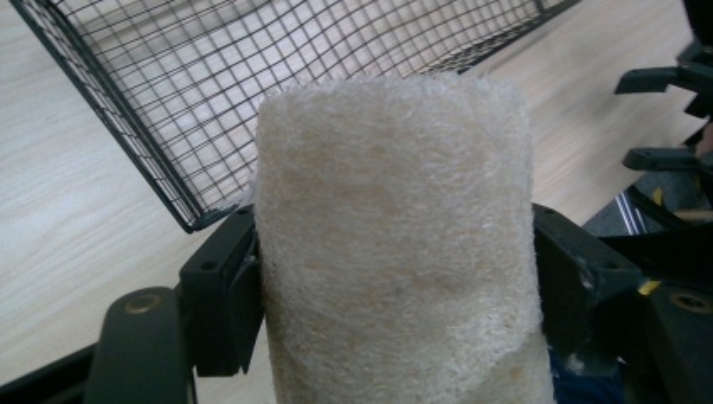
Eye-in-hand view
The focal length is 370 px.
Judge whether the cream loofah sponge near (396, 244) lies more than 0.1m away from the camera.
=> No.
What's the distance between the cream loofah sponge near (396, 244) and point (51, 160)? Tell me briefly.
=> Roughly 0.254m in a straight line.
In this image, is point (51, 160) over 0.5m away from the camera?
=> No.
